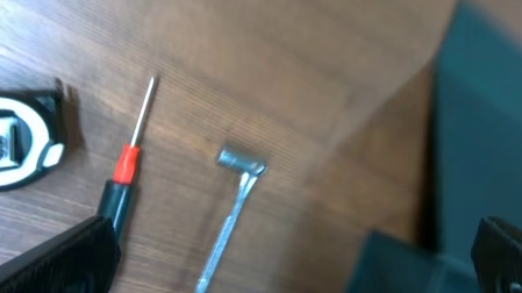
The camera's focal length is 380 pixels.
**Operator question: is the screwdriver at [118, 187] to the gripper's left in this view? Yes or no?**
Yes.

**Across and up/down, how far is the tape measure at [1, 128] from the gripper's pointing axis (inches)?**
Aligning the claw with the tape measure at [1, 128] in the tool frame takes 6.0 in left and 1.0 in down.

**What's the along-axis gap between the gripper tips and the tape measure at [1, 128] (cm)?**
The forward distance from the fingertips along the gripper's axis to the tape measure at [1, 128] is 9.5 cm.

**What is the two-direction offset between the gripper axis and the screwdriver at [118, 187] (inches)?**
The in-plane displacement from the gripper axis to the screwdriver at [118, 187] amounts to 4.3 in left and 2.9 in down.

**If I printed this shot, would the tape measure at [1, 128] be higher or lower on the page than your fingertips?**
The tape measure at [1, 128] is higher in the shot.

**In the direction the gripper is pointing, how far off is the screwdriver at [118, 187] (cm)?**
Ignoring sideways offset, the screwdriver at [118, 187] is ahead of the fingertips along the approach axis by 10.9 cm.

